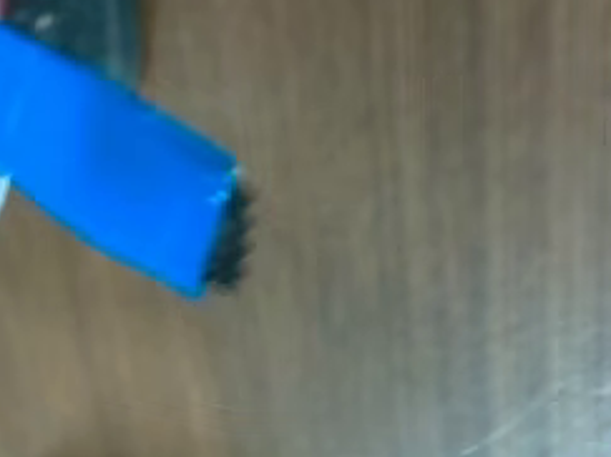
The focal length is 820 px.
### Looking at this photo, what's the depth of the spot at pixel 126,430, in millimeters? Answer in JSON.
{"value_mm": 274}

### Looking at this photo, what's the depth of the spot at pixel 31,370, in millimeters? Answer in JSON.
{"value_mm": 295}

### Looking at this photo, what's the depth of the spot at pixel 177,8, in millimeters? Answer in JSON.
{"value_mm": 207}

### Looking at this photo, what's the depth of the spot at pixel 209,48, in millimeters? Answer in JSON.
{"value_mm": 206}

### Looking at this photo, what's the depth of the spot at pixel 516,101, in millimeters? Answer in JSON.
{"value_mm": 169}

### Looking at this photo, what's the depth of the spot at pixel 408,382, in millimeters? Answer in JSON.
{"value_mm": 206}

